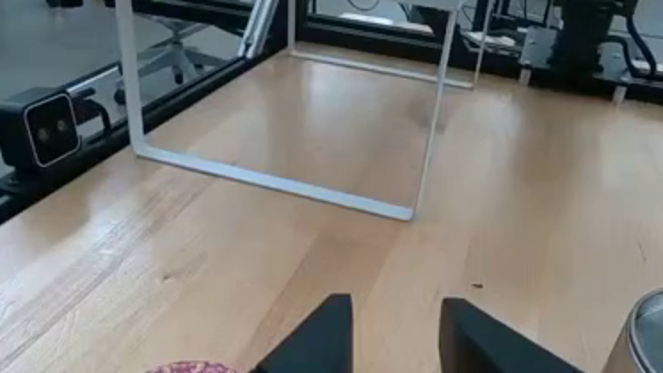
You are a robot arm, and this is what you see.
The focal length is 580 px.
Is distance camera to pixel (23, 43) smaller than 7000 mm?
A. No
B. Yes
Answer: B
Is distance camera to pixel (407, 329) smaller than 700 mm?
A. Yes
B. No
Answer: A
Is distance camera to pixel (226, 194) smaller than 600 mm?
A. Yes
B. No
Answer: A
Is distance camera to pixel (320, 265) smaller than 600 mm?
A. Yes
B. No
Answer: A
